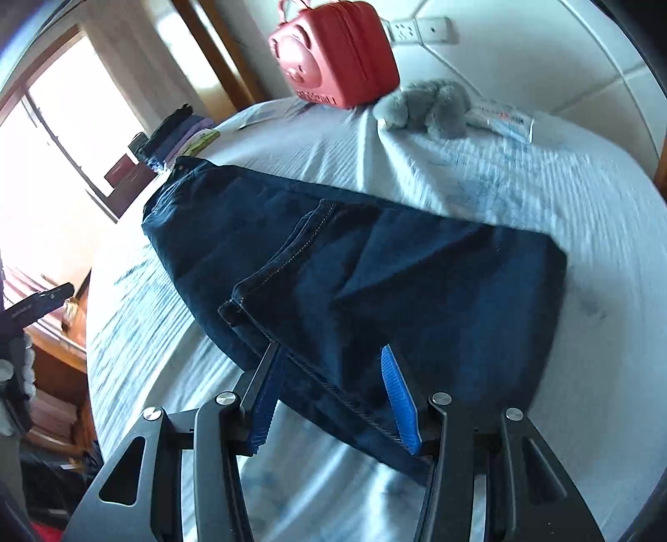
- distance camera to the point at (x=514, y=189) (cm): 19.8
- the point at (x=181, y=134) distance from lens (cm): 61.6
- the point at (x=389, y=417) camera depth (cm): 13.2
